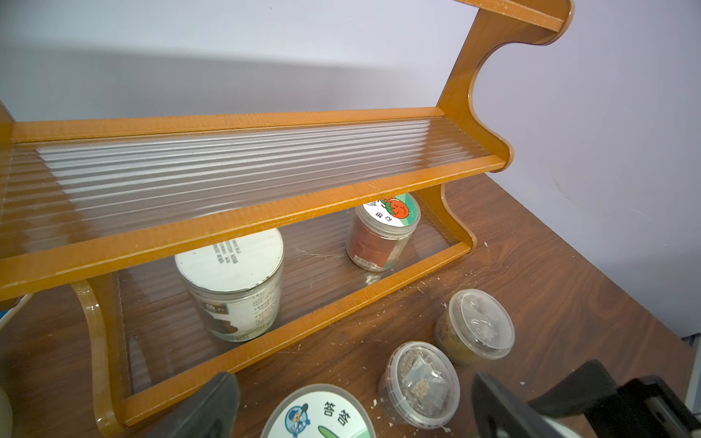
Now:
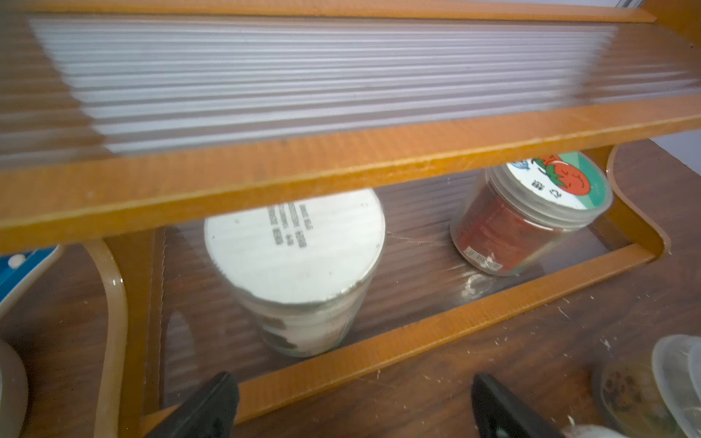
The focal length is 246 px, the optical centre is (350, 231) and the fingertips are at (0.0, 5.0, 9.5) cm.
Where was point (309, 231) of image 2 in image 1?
[238, 253]
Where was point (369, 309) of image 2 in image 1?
[290, 305]
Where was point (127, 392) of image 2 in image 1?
[112, 380]
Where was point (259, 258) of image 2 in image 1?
[210, 271]
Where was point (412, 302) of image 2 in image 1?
[321, 297]
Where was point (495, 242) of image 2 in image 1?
[367, 250]
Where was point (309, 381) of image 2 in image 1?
[248, 355]
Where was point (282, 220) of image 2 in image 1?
[222, 250]
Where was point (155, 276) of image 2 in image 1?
[116, 304]
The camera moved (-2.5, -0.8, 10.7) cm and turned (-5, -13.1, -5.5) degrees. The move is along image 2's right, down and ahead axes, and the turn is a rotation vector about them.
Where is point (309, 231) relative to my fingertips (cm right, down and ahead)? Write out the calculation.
Same point in image 1: (238, 253)
Lens distortion: small
Corrected for the turn = (238, 253) rotated by (5, 13.1, 5.5) degrees = (300, 223)
Disparity in x = 300 - 309 = -9 px, too small to triangulate
Estimated depth ≈ 11.0 cm
Right of the camera = (x - centre x) · depth / focal length = (309 - 350) · 11.0 / 246 = -1.8 cm
Down from the camera = (y - centre y) · depth / focal length = (231 - 231) · 11.0 / 246 = 0.0 cm
From the fingertips = (right, down, depth) - fingertips = (-1.8, 0.0, 11.0) - (0.0, 5.0, 9.5) = (-1.8, -5.0, 1.5) cm
Between the fingers? no
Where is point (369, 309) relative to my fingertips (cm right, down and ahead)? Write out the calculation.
Same point in image 1: (290, 305)
Lens distortion: small
Corrected for the turn = (290, 305) rotated by (5, 13.1, 5.5) degrees = (343, 277)
Disparity in y = 277 - 309 = -32 px
Pixels from centre = 277 - 231 = 46 px
Depth = (focal length · move down - pixels from centre · move ahead) / disparity = (246 · (-0.8) - 46 · 10.7) / (-32) = (-196.8 - 492.2) / (-32) = -689 / (-32) = 21.5 cm
Right of the camera ≈ 1.7 cm
Down from the camera ≈ 6.4 cm
From the fingertips = (right, down, depth) - fingertips = (1.7, 6.4, 21.5) - (0.0, 5.0, 9.5) = (1.7, 1.4, 12.0) cm
Between the fingers? no
